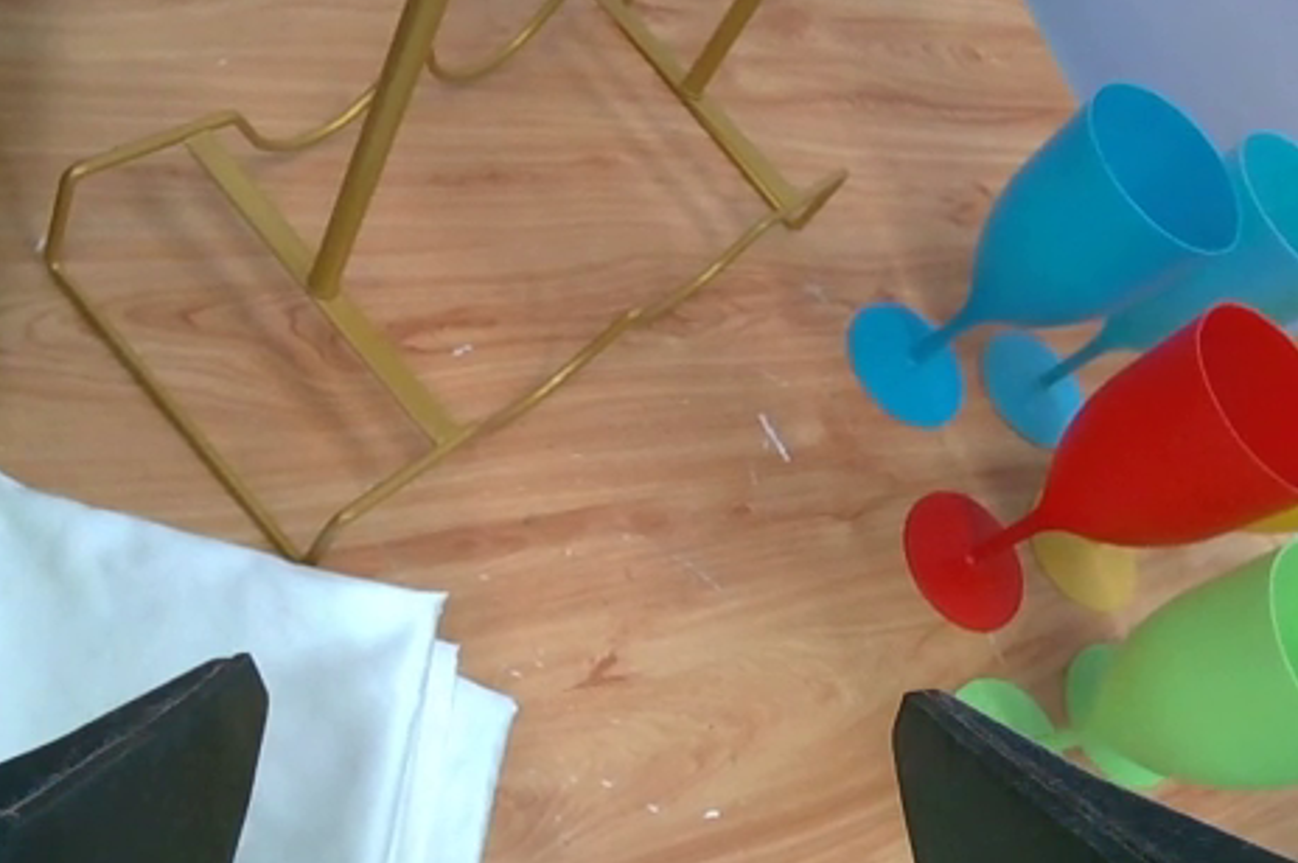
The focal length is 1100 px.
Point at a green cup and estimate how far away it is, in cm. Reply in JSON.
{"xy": [1282, 673], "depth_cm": 35.4}
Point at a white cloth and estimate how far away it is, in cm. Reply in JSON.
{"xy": [37, 609], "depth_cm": 34.6}
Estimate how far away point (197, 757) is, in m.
0.126
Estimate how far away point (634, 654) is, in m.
0.448
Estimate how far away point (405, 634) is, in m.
0.379
